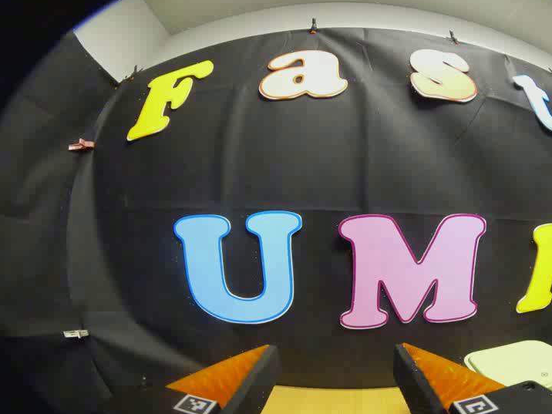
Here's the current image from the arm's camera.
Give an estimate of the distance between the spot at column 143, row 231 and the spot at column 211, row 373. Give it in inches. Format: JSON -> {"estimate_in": 26.3}
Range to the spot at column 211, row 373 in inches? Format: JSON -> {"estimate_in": 3.5}
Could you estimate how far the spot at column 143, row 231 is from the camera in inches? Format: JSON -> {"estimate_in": 25.6}
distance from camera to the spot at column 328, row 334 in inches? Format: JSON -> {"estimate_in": 20.4}
